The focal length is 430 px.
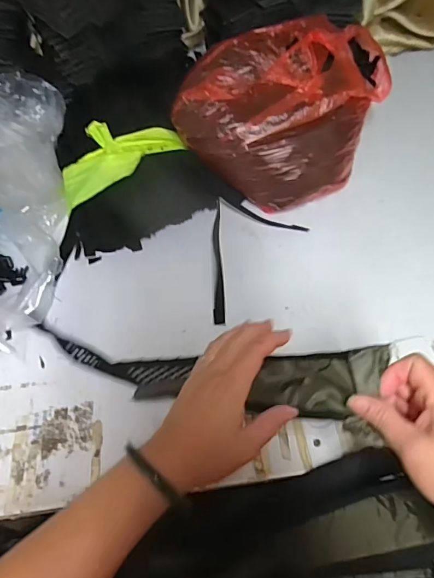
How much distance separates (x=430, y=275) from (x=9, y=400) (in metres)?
0.563

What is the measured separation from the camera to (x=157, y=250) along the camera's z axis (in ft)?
2.090

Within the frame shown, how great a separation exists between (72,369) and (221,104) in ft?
1.318

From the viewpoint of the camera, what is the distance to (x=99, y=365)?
53.9cm

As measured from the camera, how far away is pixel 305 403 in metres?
0.394

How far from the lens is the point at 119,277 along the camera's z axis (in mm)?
618

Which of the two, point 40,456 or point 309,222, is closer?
point 40,456

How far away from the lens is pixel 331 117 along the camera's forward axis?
0.592m

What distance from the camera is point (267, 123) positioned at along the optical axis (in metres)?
0.573

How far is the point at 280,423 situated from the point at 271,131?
0.391 m

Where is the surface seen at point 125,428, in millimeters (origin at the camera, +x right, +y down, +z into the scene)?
(-104, 160, 494)

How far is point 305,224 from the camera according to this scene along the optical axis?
0.628m

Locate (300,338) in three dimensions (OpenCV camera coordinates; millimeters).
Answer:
(107, 64, 555)

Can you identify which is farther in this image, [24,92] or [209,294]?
[24,92]

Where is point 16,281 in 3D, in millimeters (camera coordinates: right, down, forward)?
(-284, -10, 611)

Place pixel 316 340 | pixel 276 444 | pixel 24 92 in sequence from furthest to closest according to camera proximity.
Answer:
pixel 24 92, pixel 316 340, pixel 276 444

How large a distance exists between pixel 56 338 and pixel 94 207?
0.193 metres

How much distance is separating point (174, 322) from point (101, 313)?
0.101 meters

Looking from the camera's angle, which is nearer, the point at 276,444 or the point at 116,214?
the point at 276,444

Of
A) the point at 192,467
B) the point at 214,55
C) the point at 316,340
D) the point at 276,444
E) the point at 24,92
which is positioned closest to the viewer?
the point at 192,467

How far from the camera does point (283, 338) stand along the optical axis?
379 mm

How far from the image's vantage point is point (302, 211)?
640 mm

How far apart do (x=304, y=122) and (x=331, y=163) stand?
7.2 centimetres
